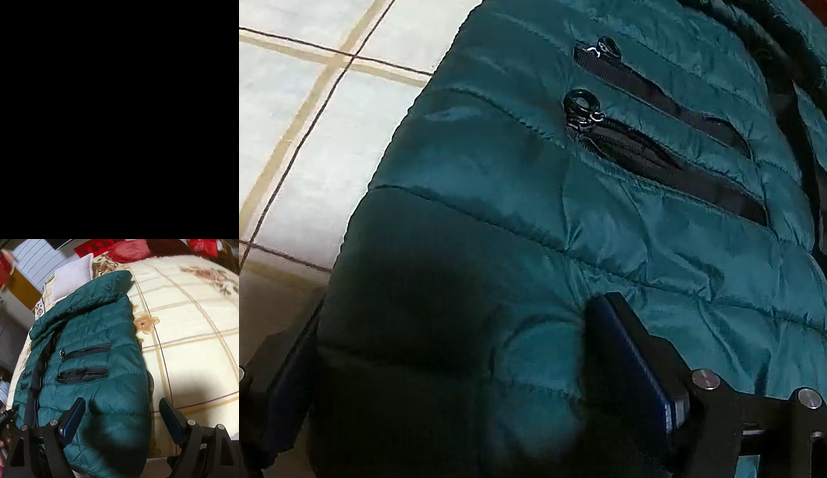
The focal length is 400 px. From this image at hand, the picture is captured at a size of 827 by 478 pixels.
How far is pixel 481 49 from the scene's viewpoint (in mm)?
131

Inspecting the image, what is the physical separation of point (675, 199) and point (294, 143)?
5.78 inches

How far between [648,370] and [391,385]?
0.188ft

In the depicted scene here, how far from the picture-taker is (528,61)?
5.53 inches

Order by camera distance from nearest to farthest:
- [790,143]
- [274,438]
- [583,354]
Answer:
[274,438] < [583,354] < [790,143]

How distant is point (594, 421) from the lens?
98 millimetres

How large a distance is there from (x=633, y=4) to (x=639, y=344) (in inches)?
8.29

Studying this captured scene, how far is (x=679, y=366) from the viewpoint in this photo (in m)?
0.09

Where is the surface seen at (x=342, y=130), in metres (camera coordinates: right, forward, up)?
(-0.073, 0.137, 0.041)

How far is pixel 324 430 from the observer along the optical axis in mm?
80

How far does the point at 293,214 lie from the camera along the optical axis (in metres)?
0.12

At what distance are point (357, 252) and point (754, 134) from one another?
0.21m

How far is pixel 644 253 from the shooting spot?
0.426 ft

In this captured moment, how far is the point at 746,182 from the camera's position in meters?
0.18

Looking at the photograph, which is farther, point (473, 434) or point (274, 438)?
point (473, 434)

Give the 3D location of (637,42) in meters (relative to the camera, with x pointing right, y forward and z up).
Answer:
(0.060, 0.192, 0.103)

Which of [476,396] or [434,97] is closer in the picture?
[476,396]

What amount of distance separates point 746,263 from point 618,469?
0.306 ft

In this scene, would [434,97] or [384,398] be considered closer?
[384,398]

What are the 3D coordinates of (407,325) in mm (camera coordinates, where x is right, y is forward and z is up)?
(-28, 87, -20)

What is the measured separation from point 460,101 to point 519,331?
0.233ft

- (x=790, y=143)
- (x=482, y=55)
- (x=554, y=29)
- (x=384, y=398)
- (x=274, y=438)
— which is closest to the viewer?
(x=274, y=438)

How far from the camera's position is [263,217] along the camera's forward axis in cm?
11.3
